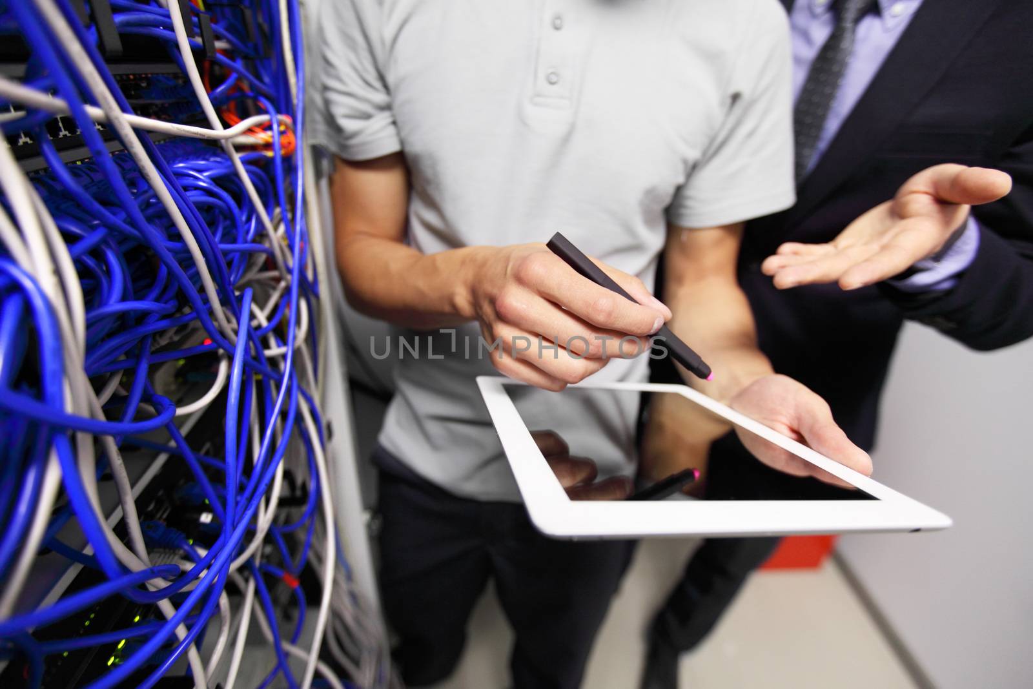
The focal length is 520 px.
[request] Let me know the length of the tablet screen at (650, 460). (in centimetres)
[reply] 23.1 centimetres
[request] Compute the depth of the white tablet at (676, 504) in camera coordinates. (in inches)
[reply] 9.4 inches
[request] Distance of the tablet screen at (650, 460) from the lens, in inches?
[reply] 13.8 inches
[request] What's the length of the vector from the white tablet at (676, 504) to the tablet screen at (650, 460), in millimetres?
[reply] 113 millimetres
